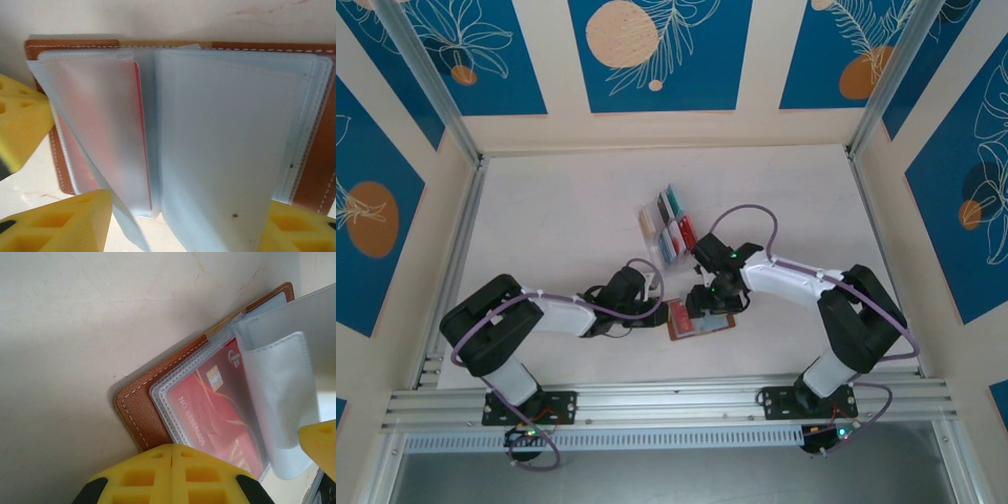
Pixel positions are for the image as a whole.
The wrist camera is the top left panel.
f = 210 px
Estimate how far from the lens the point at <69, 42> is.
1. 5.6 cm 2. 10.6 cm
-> 2
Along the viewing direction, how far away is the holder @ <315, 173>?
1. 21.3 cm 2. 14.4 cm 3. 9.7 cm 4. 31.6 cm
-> 3
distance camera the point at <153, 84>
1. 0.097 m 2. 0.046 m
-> 1
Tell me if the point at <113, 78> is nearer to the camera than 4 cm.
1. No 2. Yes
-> 1
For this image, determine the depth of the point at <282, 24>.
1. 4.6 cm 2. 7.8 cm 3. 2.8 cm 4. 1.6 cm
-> 2
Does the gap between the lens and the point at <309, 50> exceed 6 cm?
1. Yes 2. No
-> 1
